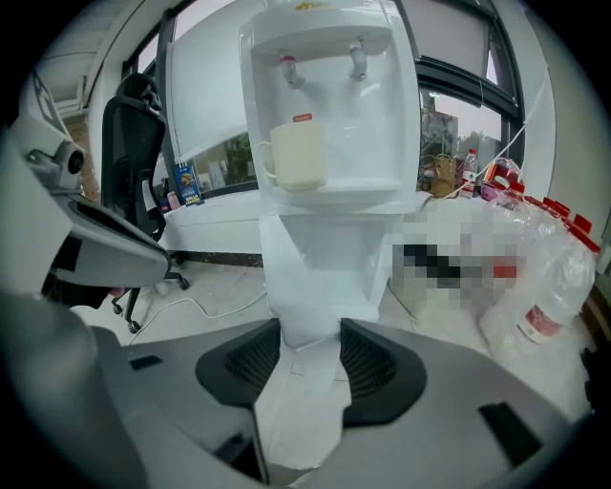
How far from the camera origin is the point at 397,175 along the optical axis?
0.715 ft

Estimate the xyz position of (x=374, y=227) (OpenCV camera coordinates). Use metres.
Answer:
(0.170, -0.052, 0.342)

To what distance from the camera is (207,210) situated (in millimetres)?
671

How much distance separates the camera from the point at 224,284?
71.4 centimetres

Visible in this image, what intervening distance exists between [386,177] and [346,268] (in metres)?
0.389

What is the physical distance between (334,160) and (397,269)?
0.462 m

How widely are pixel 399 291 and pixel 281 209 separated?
21.21 inches

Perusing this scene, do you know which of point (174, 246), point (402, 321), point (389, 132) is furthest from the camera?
point (174, 246)

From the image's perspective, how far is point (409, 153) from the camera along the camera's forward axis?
184mm

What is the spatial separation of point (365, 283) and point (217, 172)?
1.212 m

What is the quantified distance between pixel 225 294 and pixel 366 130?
81.1 cm

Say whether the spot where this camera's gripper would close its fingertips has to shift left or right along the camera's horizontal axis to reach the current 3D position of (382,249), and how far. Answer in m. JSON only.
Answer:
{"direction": "right", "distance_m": 0.191}

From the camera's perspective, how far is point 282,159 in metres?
0.191

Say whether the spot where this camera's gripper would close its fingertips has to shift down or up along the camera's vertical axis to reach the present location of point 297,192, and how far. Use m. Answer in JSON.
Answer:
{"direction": "up", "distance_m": 0.147}

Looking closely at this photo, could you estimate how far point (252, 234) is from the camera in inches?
27.20

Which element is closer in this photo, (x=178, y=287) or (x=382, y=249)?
(x=382, y=249)

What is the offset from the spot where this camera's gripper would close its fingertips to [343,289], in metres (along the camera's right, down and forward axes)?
(0.140, 0.101, 0.410)

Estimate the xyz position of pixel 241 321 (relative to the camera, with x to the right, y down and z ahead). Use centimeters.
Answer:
(-26.8, 29.6, 51.9)

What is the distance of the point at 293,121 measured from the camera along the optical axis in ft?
0.710

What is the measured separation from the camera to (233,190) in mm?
893

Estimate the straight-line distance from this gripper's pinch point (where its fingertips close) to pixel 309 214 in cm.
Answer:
21.0

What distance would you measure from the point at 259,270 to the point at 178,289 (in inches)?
21.71

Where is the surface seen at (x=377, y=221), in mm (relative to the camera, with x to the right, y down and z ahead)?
(162, -63, 311)

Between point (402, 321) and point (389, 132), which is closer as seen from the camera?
point (389, 132)

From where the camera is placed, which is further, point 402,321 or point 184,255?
point 184,255

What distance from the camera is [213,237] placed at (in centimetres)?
76.0

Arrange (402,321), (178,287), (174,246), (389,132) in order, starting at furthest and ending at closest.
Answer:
1. (174,246)
2. (178,287)
3. (402,321)
4. (389,132)
